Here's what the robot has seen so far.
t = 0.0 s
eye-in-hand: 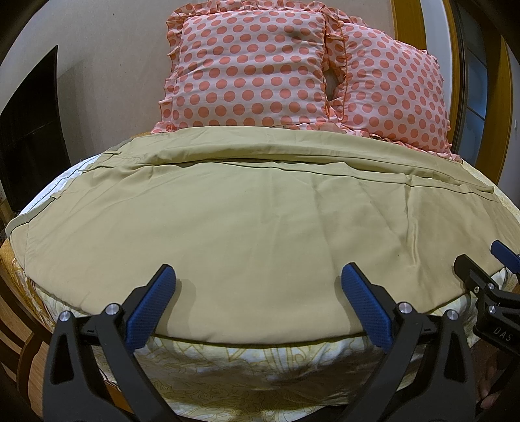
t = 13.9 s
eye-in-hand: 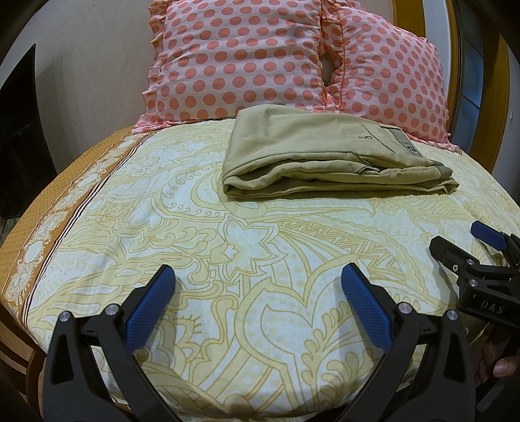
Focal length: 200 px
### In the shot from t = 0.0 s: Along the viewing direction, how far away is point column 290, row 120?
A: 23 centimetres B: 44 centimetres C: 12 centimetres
B

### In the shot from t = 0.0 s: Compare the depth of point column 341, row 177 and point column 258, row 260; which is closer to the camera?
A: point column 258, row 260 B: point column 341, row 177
A

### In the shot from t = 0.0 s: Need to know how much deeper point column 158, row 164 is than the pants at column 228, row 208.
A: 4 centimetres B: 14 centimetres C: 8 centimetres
C

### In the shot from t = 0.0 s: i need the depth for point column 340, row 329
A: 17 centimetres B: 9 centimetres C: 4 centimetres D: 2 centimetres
B

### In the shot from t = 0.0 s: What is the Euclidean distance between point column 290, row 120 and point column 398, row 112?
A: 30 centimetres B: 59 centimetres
A

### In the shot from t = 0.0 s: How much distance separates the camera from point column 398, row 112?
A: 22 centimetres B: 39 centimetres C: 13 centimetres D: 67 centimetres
B

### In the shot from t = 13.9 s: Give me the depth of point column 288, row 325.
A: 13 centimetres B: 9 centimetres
B

